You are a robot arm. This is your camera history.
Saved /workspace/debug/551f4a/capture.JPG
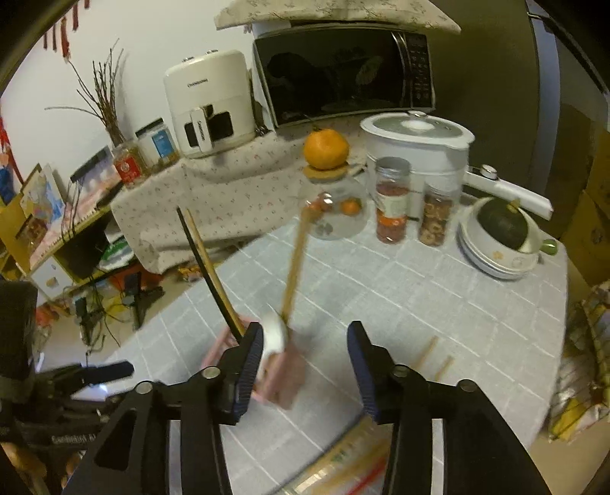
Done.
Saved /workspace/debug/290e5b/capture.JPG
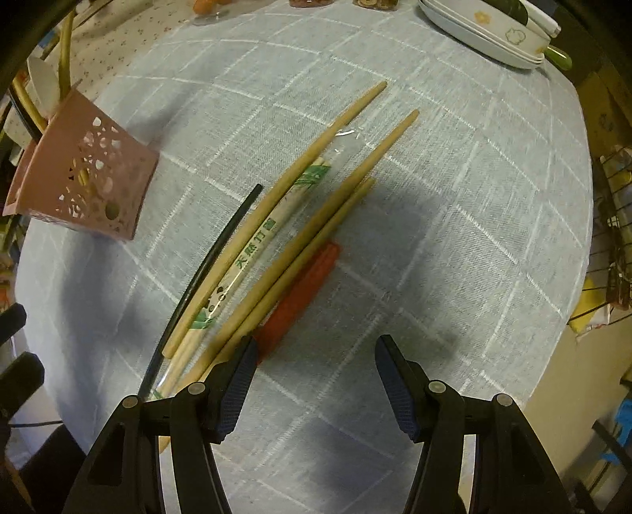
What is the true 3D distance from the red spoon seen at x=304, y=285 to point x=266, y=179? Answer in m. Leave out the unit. 0.067
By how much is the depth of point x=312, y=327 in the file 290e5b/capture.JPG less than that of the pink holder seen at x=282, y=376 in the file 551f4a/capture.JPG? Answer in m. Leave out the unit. 0.084
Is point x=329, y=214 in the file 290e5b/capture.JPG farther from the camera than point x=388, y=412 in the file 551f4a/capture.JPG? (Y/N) Y.
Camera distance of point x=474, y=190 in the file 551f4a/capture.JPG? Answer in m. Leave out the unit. 0.465
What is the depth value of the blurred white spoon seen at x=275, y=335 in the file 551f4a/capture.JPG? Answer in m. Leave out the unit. 0.205
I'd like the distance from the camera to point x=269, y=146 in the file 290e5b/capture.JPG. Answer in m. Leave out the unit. 0.135
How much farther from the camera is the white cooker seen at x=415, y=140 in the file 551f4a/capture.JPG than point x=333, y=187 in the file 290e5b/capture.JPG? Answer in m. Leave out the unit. 0.179
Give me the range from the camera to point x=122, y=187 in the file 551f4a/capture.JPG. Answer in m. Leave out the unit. 0.562
